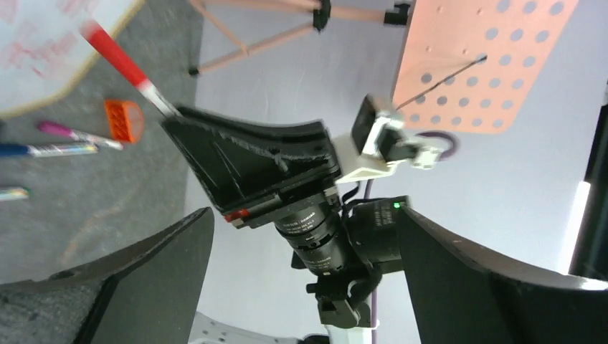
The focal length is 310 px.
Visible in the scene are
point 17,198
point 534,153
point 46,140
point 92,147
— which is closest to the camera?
point 17,198

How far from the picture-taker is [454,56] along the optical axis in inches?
21.35

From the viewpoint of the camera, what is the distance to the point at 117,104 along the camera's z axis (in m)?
0.46

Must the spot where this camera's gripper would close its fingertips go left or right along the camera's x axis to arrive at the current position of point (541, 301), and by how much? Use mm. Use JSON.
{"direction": "right", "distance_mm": 44}

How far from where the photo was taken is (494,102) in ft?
1.97

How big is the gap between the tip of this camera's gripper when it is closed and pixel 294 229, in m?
0.12

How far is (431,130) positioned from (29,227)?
0.67 metres

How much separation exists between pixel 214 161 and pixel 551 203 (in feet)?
2.74

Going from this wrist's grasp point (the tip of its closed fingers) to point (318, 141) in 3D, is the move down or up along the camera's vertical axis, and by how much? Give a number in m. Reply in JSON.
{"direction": "up", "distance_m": 0.043}

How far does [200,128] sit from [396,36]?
0.61m

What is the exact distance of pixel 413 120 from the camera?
0.63 meters

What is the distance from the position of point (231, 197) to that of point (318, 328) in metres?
0.71

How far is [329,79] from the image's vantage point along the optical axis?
0.72 metres

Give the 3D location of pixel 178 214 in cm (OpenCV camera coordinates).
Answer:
(-31.3, 9.9, 74.4)

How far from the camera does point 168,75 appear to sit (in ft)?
2.00

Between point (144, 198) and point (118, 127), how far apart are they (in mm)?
172

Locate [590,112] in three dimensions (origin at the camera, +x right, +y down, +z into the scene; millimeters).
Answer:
(647, -140, 708)

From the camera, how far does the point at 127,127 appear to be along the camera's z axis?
0.47 metres

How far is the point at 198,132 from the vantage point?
0.22 metres

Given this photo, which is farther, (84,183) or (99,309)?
(84,183)

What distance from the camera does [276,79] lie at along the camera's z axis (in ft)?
2.40

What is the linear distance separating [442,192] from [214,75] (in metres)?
0.62

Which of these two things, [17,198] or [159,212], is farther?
[159,212]

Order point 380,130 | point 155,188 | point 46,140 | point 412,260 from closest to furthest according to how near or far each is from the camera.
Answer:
point 412,260
point 380,130
point 46,140
point 155,188

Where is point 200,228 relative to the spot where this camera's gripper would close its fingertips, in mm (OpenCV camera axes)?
(-42, 4, -24)

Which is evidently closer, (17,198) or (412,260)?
(412,260)

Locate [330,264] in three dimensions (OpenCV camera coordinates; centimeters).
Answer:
(2.0, 8.7, 29.6)
